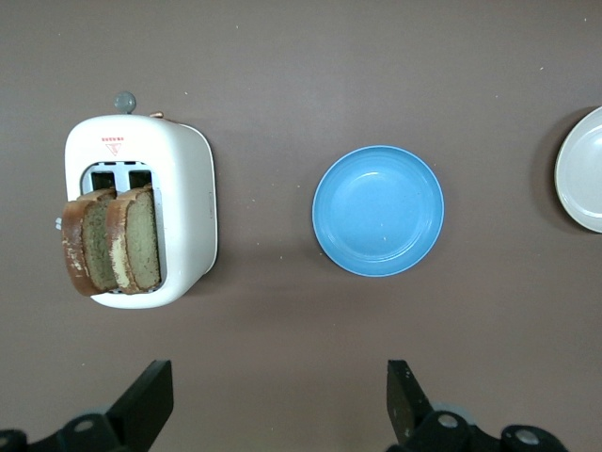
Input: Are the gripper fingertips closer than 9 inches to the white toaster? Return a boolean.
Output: false
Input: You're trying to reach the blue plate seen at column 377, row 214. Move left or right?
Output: right
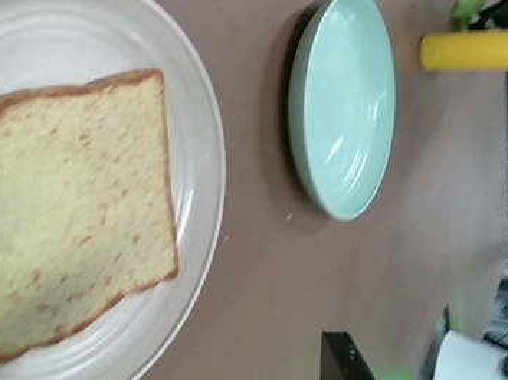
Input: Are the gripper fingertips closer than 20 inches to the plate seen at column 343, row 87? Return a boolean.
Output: true
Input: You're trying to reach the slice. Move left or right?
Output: left
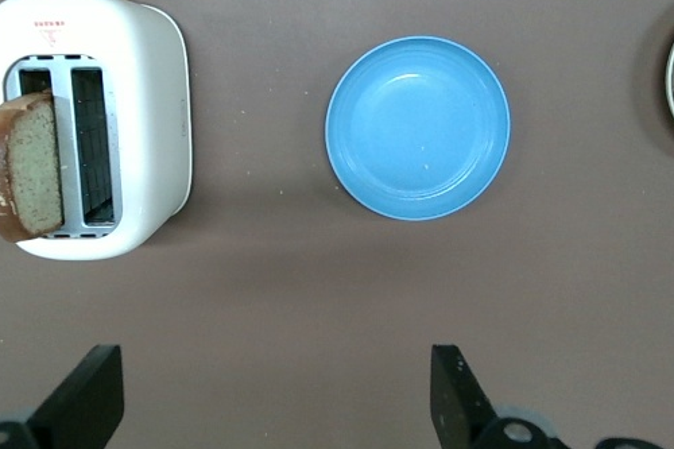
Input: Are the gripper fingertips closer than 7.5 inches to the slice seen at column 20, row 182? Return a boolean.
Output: false
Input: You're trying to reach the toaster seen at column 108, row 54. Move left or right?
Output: left
